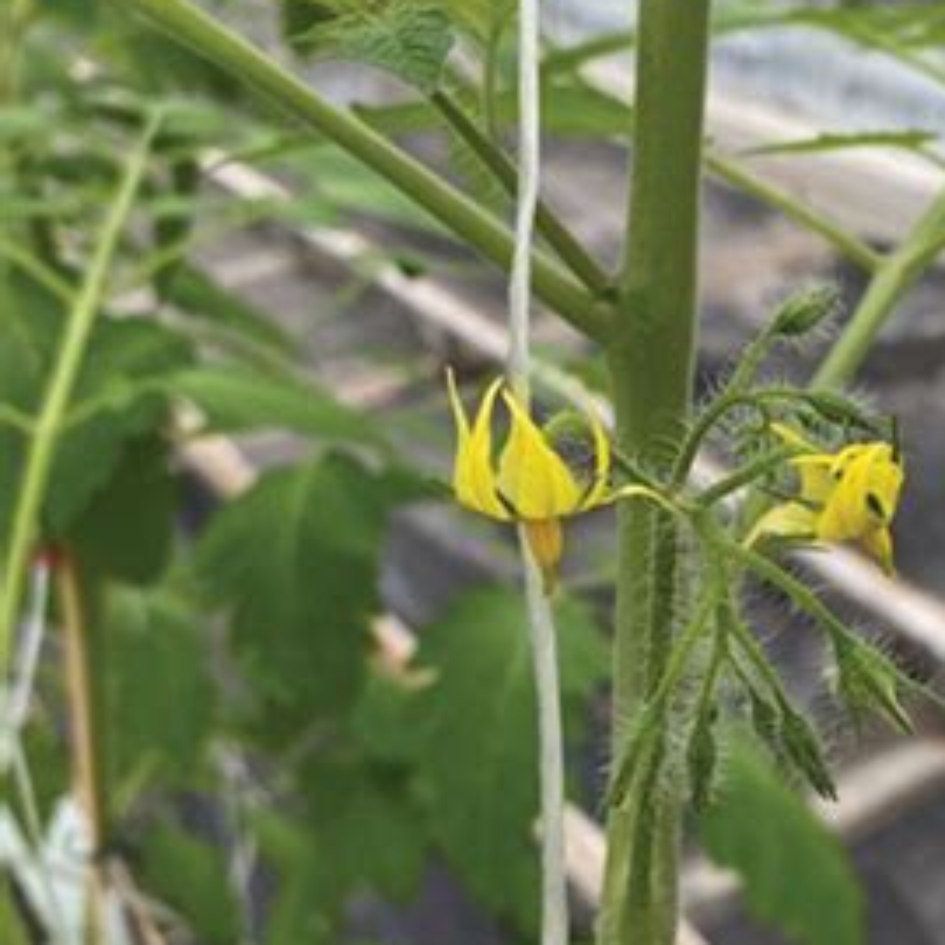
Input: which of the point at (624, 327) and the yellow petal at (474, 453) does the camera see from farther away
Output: the point at (624, 327)
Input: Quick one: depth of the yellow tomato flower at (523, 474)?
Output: roughly 26 cm
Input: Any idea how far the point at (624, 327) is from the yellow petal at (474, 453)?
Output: roughly 6 cm
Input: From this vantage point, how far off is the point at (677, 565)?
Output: roughly 29 cm
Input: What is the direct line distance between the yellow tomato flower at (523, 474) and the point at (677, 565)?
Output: roughly 4 cm
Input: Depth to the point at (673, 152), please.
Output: roughly 31 cm
